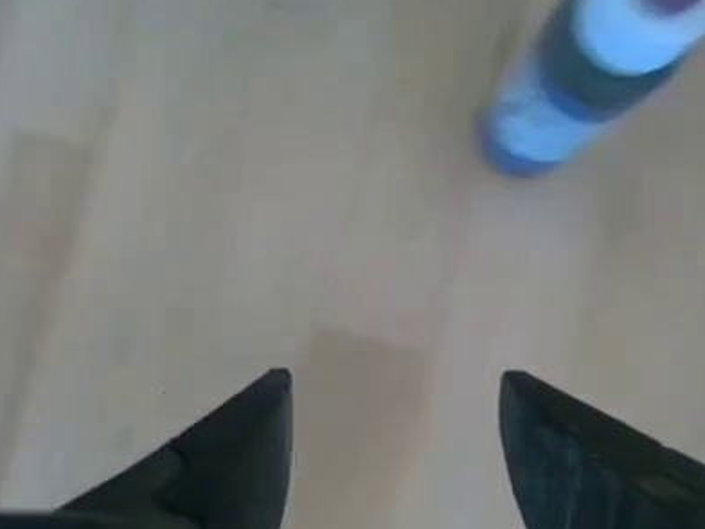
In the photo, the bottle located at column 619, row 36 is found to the right of the gripper.
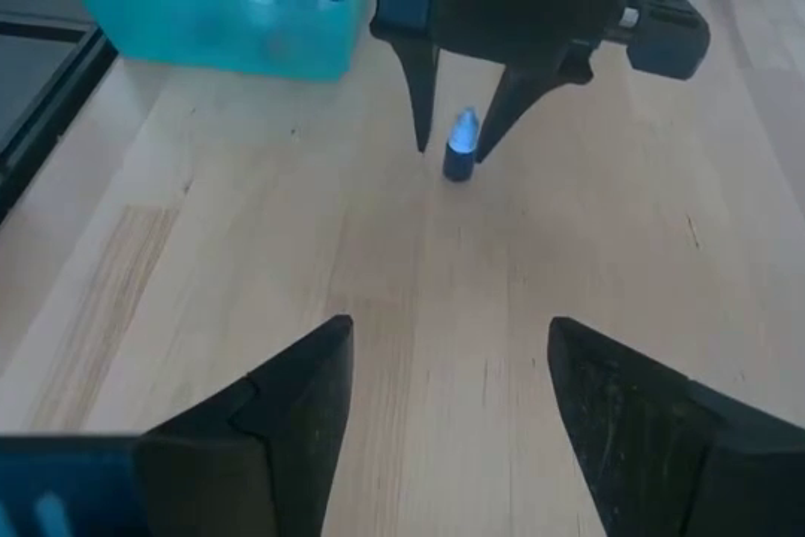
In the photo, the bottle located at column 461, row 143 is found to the right of the gripper.
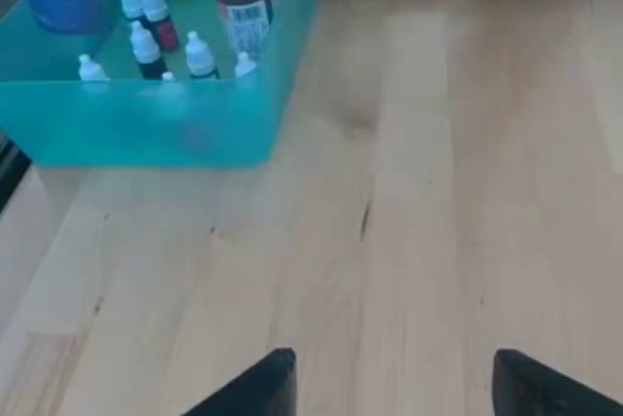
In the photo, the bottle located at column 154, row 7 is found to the left of the gripper.
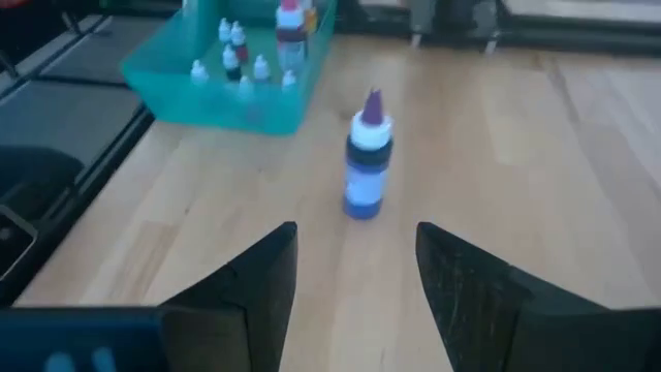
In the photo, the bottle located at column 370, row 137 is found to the right of the gripper.
